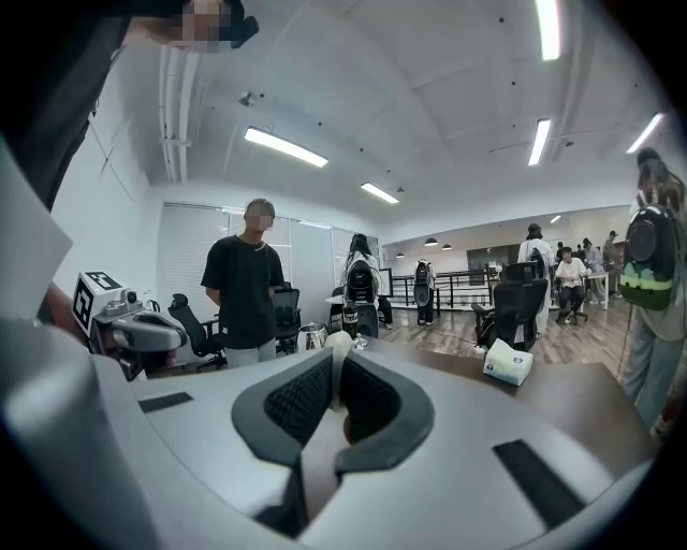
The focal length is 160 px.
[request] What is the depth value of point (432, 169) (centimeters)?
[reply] 331.9 centimeters
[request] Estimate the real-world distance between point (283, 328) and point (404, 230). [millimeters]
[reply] 4314 millimeters
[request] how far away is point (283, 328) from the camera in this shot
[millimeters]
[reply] 2376 millimeters
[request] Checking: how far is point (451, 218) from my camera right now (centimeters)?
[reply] 373.4 centimeters
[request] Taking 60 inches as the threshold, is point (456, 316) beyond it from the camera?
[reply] yes
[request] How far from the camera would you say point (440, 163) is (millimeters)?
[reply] 3092 millimeters
